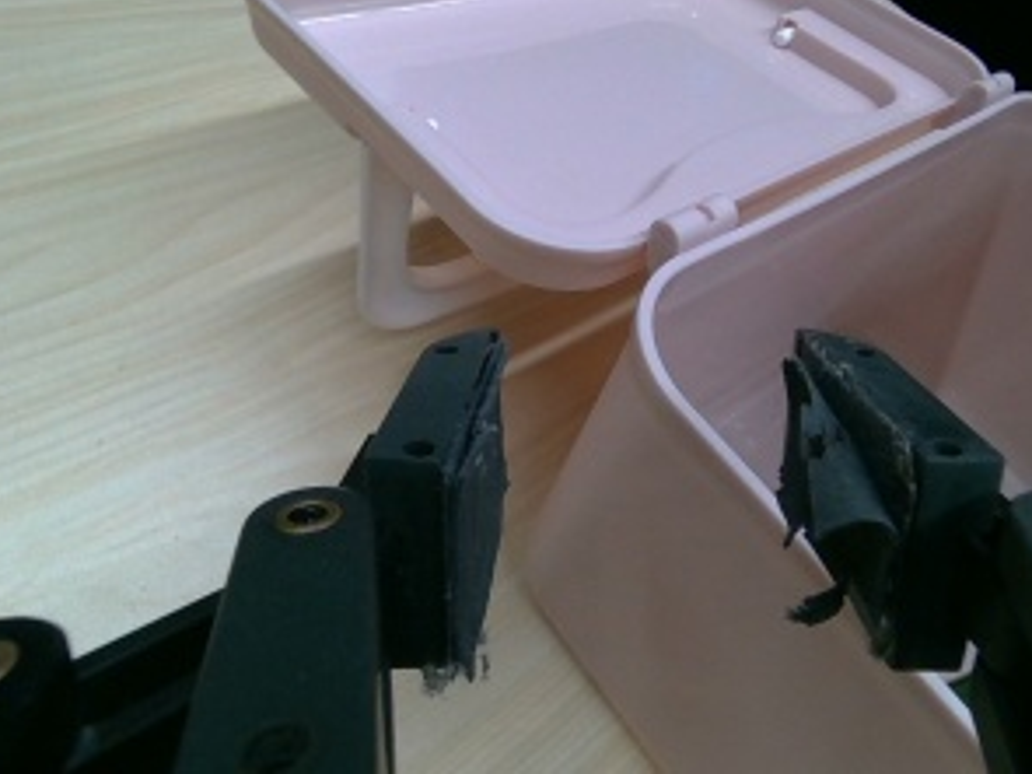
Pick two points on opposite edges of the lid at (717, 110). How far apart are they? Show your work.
Physical span ≈ 18.9 cm
Opposite edges: (330, 110), (946, 110)
Apparent span = 946 − 330 = 616 px
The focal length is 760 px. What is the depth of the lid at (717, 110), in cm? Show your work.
Depth = focal length × physical span ÷ apparent span = 760 × 18.9 ÷ 616 = 23.3 cm
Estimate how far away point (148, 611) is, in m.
0.206
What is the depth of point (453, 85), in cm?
23.1
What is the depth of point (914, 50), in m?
0.282
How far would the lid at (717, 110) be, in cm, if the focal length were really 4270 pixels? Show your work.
Depth = focal length × physical span ÷ apparent span = 4270 × 18.9 ÷ 616 = 131.0 cm
